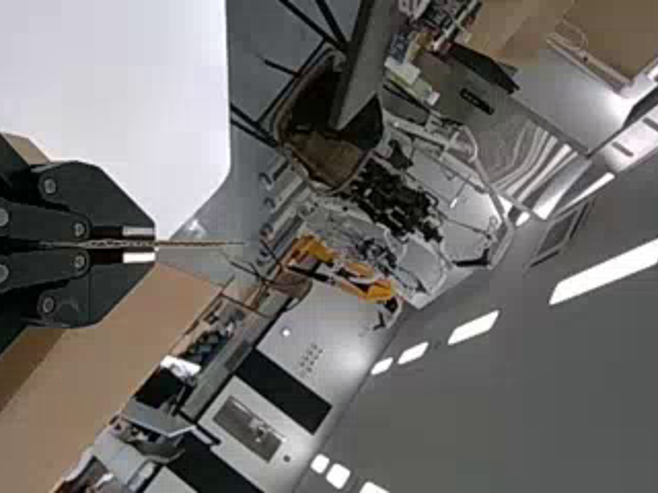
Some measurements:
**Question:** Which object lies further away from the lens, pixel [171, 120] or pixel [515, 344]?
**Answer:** That's pixel [515, 344].

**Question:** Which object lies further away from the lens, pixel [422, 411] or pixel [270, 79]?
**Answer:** That's pixel [422, 411].

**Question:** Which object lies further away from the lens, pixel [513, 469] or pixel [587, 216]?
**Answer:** That's pixel [587, 216].

